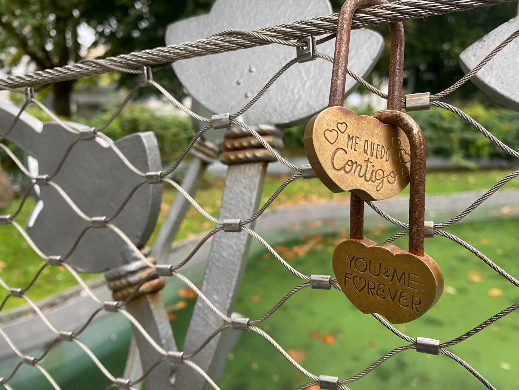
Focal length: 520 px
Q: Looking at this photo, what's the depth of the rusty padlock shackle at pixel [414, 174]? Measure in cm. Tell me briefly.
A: From the lens, the rusty padlock shackle at pixel [414, 174] is about 20.3 centimeters away.
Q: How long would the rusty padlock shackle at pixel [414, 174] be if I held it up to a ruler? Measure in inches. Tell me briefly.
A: Tip to tip, the rusty padlock shackle at pixel [414, 174] measures about 2.2 inches.
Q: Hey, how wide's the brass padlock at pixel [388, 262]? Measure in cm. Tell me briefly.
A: The brass padlock at pixel [388, 262] is roughly 4.0 centimeters across.
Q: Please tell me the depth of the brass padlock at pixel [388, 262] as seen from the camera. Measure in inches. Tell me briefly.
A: The brass padlock at pixel [388, 262] has a depth from the camera of 8.1 inches.
